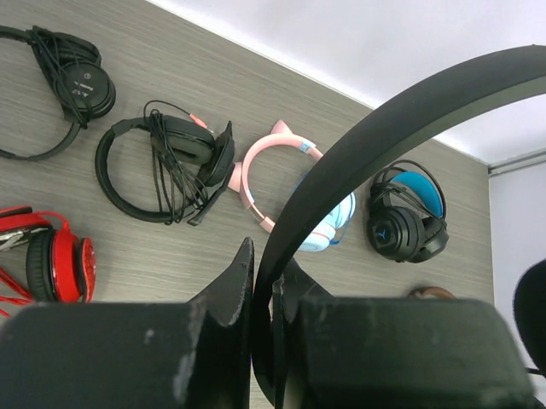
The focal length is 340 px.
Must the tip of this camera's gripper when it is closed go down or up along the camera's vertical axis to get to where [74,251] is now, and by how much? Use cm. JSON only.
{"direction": "down", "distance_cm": 3.2}

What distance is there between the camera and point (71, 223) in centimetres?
43.0

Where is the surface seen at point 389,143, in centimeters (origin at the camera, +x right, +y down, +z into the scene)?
(2.7, -1.5, 7.8)

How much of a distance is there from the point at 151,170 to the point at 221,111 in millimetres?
159

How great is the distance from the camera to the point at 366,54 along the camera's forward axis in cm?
60.7

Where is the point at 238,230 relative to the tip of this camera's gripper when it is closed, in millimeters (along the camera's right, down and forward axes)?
(-53, 20, 384)

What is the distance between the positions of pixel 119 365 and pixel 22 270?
465 millimetres

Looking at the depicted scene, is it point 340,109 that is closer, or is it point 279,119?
point 279,119

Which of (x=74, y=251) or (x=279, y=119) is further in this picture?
(x=279, y=119)

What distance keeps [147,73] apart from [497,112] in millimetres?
707

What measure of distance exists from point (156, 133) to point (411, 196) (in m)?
0.483

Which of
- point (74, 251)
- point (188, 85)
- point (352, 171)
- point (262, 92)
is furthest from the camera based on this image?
point (262, 92)

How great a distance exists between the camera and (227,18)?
0.573 metres

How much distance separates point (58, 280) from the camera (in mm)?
342

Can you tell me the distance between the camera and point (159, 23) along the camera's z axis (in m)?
0.545

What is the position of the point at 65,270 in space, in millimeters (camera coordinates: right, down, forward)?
(-218, 67, 347)

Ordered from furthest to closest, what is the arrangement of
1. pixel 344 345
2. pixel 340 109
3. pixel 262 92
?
pixel 340 109, pixel 262 92, pixel 344 345

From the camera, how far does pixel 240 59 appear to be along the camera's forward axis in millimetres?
603

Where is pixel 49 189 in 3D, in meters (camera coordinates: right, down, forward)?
(-0.288, -0.021, 0.427)

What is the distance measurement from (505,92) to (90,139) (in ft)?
1.633

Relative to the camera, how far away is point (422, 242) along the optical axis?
58.4 cm

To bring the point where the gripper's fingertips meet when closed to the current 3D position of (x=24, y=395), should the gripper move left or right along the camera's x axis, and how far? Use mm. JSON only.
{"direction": "left", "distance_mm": 18}

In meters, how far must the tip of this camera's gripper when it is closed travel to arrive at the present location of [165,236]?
0.365

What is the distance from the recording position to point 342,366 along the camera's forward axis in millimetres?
33

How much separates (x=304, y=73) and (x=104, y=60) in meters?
0.362

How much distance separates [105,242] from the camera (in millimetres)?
443
